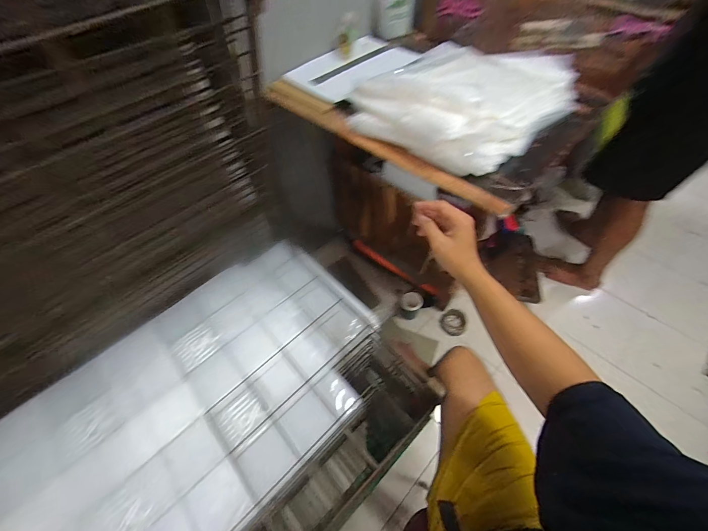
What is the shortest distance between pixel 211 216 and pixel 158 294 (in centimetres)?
24.5

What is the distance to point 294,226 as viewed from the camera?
4.331ft

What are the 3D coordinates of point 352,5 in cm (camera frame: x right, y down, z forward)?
(-0.4, -78.1, 89.6)

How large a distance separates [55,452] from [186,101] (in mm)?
735

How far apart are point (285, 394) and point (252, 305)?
9.79 inches

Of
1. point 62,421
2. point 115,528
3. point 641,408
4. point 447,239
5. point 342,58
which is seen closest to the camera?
point 447,239

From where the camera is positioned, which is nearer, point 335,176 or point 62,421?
point 62,421

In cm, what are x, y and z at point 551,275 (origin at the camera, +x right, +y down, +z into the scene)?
(83.8, 4.2, 126.2)

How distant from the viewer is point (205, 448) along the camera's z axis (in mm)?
590

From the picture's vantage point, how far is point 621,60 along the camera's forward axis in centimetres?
65.7

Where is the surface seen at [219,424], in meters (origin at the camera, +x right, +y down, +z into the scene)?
(-0.284, 0.335, 0.628)

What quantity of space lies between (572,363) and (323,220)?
1.065 metres

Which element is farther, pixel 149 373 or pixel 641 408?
pixel 641 408

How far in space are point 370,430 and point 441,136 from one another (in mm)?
807

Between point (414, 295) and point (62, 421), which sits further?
point (414, 295)

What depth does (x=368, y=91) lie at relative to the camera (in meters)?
0.667

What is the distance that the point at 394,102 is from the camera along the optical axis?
64.0 cm

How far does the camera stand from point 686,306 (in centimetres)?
110.7

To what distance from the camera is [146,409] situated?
63.8 centimetres

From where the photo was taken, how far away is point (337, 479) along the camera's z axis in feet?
2.988

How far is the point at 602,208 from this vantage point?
1177 mm

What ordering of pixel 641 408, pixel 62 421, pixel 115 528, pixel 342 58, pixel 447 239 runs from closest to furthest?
pixel 447 239 < pixel 115 528 < pixel 62 421 < pixel 342 58 < pixel 641 408

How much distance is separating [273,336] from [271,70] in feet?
2.377
